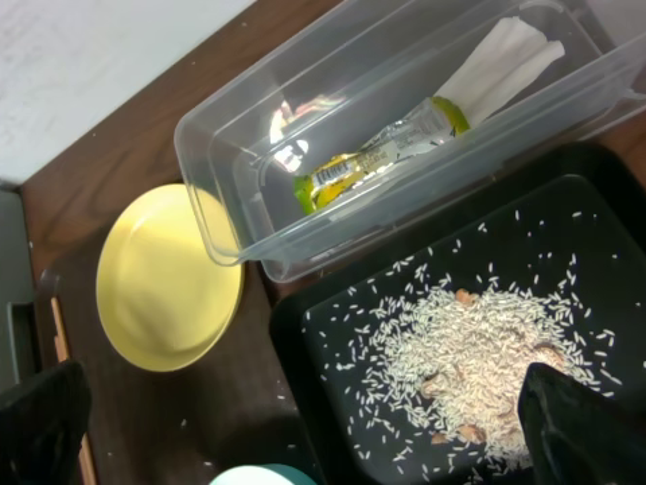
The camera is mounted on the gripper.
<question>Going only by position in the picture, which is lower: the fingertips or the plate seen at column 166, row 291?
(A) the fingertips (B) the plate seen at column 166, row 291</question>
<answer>A</answer>
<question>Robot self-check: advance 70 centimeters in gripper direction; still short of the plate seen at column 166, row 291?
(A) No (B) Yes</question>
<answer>A</answer>
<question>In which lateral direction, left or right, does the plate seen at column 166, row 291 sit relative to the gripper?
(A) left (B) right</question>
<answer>A</answer>
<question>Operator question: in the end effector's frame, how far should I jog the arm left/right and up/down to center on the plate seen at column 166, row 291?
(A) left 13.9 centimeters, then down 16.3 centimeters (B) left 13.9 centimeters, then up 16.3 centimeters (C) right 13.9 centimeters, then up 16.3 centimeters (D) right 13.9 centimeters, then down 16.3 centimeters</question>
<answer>A</answer>
